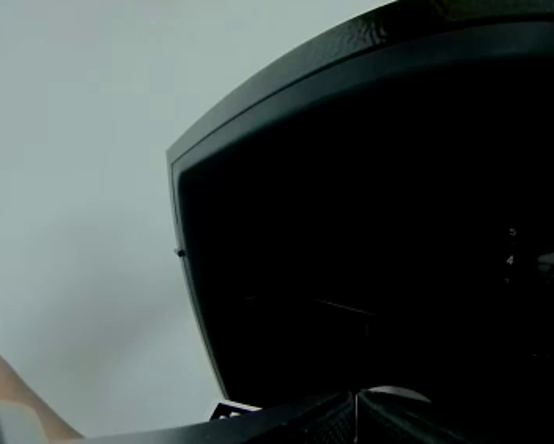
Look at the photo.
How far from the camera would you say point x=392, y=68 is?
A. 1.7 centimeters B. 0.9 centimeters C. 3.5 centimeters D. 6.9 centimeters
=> D
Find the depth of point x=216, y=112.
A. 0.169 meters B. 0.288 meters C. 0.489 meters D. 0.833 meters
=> A
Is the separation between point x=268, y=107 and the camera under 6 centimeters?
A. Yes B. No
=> B
